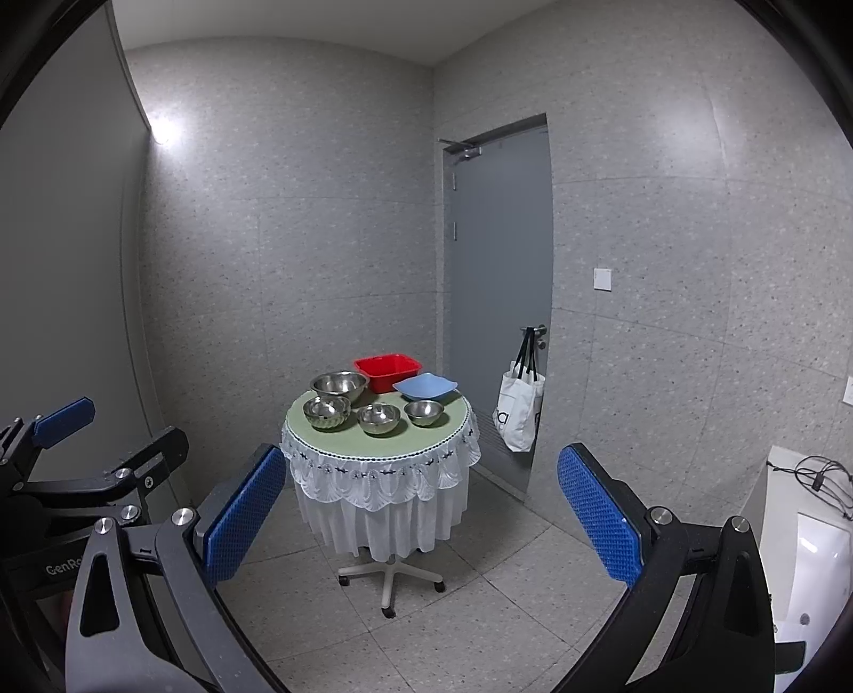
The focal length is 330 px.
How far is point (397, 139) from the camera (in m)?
1.766
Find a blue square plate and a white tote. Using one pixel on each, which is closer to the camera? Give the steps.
Blue square plate: pixel (427, 386), depth ≈ 112.7 cm
White tote: pixel (516, 412), depth ≈ 158.2 cm
Compare the depths: 112.7 < 158.2
Closer: blue square plate
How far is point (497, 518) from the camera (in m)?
1.703
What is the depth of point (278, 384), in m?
1.740
